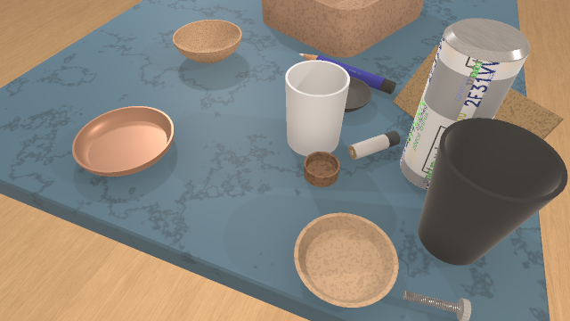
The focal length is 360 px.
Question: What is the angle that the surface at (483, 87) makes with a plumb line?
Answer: 0 degrees.

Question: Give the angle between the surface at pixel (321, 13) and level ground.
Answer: 90 degrees.

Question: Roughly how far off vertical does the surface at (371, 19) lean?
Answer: 0 degrees.

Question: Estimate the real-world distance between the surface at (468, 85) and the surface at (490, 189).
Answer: 8.3cm.

